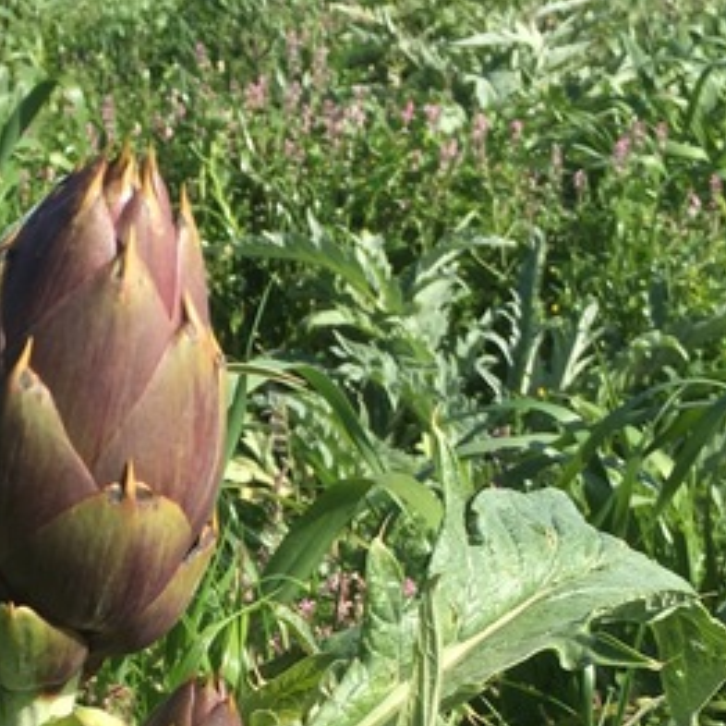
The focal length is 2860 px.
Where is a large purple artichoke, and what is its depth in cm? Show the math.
Location: (76, 433)
Endpoints: (37, 688), (114, 162)
Size in the image = √((114 − 37)² + (688 − 162)²) = 532 px
Physical size ≈ 12.4 cm
Depth = focal length × physical size ÷ size in the image = 2860 × 12.4 ÷ 532 = 66.7 cm
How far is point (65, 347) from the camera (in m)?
0.661
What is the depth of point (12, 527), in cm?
66.8
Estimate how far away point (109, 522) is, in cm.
66.4
